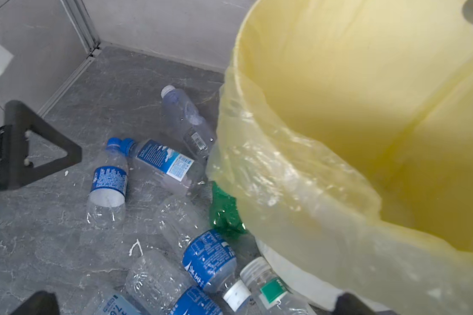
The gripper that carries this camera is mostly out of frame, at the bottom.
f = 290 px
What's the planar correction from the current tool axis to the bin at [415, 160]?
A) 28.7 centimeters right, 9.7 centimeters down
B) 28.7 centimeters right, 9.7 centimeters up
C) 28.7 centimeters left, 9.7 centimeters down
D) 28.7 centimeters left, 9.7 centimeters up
A
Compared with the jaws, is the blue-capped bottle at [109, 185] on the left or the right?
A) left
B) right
A
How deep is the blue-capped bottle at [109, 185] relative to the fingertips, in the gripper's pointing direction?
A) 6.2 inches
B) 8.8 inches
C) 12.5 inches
C
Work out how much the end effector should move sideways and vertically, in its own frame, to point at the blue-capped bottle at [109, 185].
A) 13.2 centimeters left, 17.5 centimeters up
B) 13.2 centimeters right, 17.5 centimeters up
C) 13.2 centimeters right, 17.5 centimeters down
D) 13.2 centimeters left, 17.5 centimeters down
D
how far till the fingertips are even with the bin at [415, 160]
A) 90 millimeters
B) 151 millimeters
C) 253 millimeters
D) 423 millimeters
C
